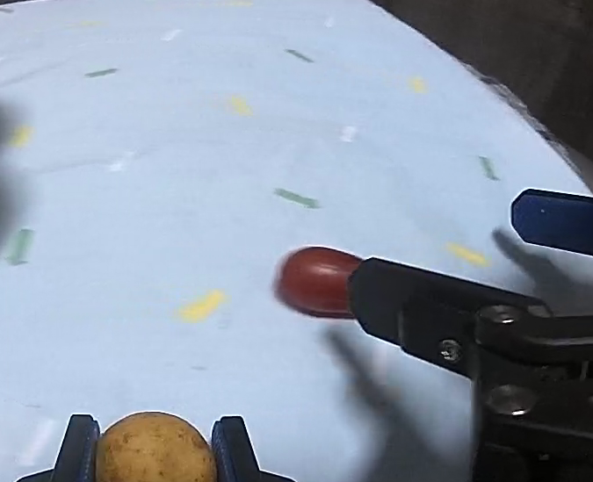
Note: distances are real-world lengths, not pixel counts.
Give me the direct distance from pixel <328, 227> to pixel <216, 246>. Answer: Approx. 4.1cm.
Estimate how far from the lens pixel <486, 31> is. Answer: Approx. 36.3cm.
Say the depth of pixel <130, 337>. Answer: Approx. 14.5cm.
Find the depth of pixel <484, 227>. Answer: Approx. 20.6cm.
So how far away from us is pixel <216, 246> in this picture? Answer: Approx. 17.5cm.
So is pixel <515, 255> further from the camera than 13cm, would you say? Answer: Yes.
